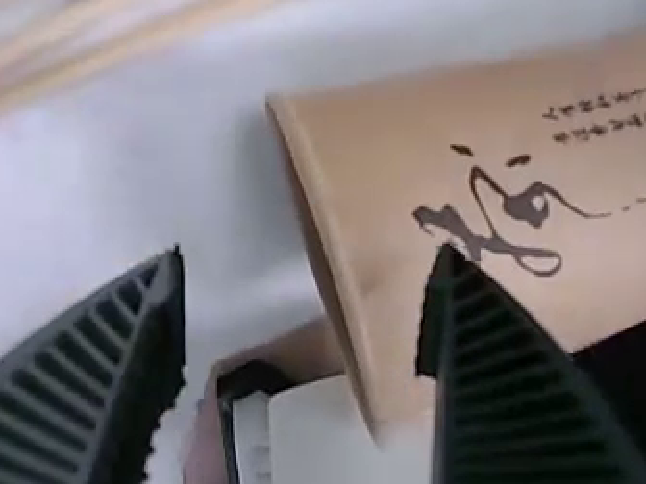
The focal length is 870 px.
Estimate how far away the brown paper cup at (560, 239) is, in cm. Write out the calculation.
True span: about 5.6 cm
Edges: (512, 61), (589, 345)
Span in pixels = sqrt((589 - 512)^2 + (345 - 61)^2) = 294 px
Distance = focal length * true span / span in pixels = 870 * 5.6 / 294 = 16.6 cm
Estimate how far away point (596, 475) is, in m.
0.085
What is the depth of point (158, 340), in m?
0.114
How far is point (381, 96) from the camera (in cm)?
16.8
